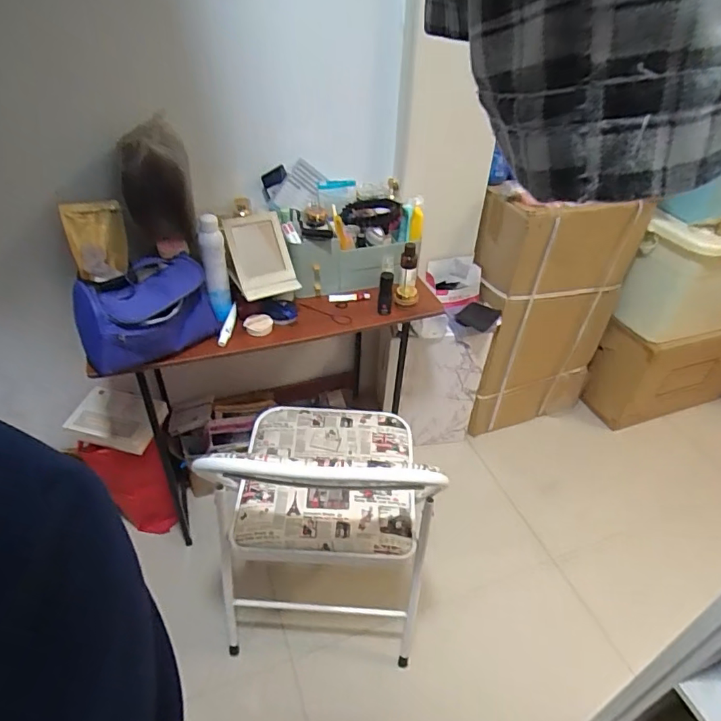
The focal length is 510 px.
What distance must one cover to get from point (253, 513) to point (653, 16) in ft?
3.56

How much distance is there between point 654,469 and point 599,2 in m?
1.94

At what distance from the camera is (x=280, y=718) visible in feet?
4.03

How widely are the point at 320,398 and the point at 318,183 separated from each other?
68.8 centimetres

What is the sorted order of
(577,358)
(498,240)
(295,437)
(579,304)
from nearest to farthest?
(295,437) → (498,240) → (579,304) → (577,358)

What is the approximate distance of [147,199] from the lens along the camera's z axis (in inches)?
43.36

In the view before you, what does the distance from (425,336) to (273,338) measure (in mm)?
510

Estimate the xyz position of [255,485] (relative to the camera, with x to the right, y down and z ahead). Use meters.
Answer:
(-0.227, 0.270, 1.101)

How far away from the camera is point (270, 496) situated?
1093 millimetres

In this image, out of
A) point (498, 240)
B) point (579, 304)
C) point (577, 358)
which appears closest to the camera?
point (498, 240)

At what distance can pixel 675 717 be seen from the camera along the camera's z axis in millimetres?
937

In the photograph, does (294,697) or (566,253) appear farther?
(566,253)

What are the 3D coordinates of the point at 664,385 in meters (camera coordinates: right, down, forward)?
(1.060, 0.086, 1.778)

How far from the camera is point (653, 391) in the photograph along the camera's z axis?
177.9 cm

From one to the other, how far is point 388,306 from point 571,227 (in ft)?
1.90

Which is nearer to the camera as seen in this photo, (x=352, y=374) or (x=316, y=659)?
(x=316, y=659)

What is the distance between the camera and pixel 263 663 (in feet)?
4.06

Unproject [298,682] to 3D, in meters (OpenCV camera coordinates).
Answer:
(-0.150, 0.778, 1.230)

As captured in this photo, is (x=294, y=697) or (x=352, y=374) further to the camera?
(x=352, y=374)

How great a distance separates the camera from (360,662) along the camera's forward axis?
123.7 cm

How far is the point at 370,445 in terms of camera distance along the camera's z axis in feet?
3.98

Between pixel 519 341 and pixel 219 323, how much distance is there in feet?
3.10

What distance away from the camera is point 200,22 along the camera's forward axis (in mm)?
1062
